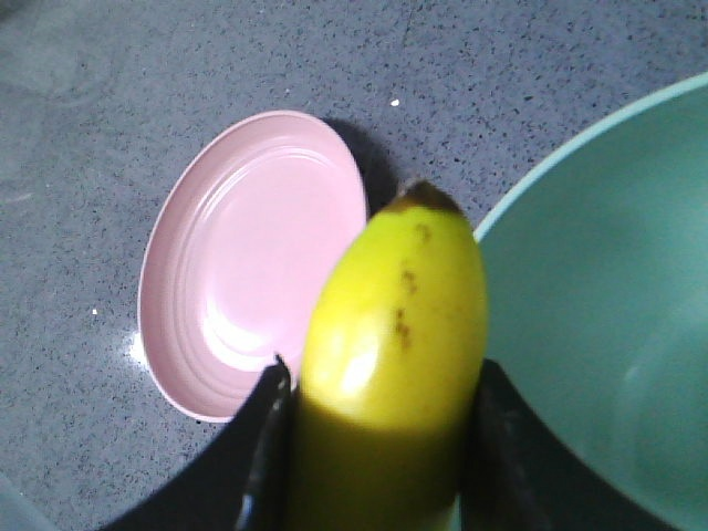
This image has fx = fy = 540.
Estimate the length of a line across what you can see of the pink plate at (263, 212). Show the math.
Physical size ~ 19.7 cm
Edges: (177, 406), (308, 115)
Size in the image = sqrt((308 - 177)**2 + (406 - 115)**2) = 319 px
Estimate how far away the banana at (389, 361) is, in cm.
9.4
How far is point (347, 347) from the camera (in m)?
0.088
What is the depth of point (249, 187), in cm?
39.1
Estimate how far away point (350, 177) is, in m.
0.321
